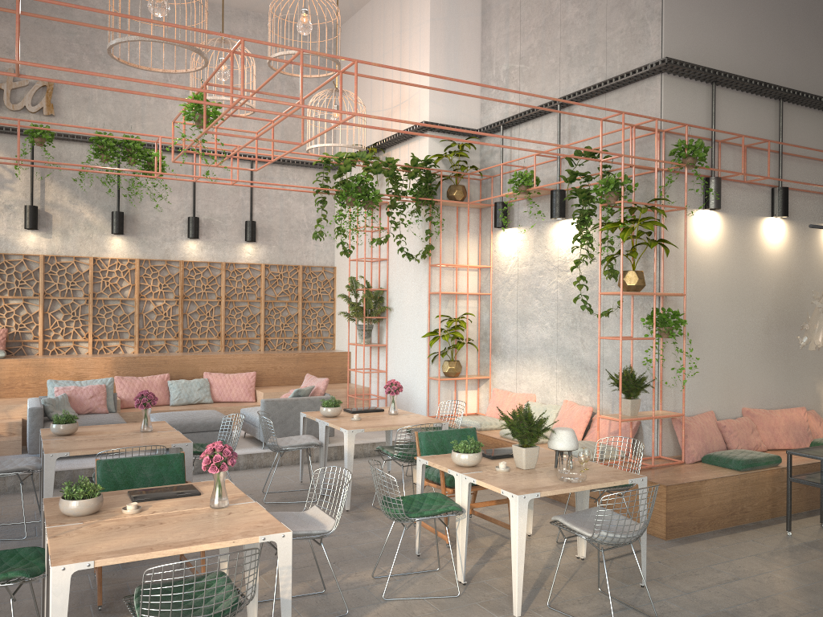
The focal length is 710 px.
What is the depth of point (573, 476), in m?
5.175
